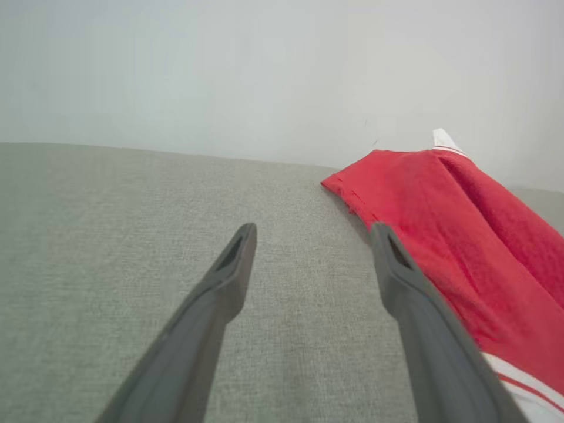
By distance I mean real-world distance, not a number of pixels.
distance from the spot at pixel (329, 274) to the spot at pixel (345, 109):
0.370 m.
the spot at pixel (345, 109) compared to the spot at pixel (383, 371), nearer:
The spot at pixel (383, 371).
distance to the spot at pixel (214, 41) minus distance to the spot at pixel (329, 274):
0.218 m.
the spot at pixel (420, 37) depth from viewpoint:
0.448 m.
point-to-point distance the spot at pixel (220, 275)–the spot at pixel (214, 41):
0.446 m.
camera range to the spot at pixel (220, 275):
0.084 m.
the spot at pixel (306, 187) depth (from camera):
0.323 m.
